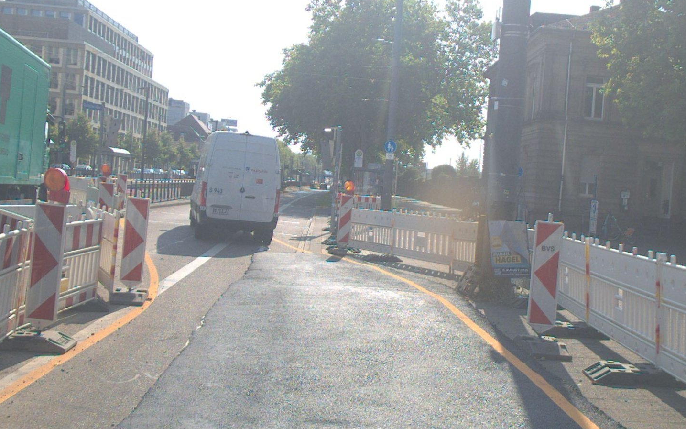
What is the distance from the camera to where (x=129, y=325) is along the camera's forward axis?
9.23 meters

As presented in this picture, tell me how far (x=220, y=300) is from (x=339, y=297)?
1.64 meters

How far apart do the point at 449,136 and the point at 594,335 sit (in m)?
58.4

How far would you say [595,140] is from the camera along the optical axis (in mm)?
39622

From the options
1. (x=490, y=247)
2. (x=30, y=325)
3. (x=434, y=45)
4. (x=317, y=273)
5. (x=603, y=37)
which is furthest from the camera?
(x=434, y=45)

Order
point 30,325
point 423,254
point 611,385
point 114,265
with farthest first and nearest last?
point 423,254 > point 114,265 > point 30,325 > point 611,385

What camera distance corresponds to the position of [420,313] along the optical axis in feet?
30.6

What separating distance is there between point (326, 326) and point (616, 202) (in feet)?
113

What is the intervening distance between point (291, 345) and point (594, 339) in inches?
141

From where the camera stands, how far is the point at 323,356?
714 centimetres

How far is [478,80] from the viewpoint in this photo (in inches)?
2317

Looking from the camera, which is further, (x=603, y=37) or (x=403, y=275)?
(x=603, y=37)

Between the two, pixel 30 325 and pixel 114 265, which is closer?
pixel 30 325

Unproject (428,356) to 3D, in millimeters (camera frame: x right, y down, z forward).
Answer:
(786, 1246, 7126)

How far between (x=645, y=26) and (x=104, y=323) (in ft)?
110

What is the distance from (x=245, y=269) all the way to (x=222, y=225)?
4188 millimetres

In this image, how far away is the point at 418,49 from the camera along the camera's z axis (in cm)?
6601

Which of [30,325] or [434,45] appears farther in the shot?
[434,45]

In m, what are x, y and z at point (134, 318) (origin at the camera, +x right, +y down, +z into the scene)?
(-2.42, 1.15, 9.09)

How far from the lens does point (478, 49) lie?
2293 inches

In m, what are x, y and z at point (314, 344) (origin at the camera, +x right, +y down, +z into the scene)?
(-0.27, 1.21, 7.60)

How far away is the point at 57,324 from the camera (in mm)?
7450

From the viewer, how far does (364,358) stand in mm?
7048
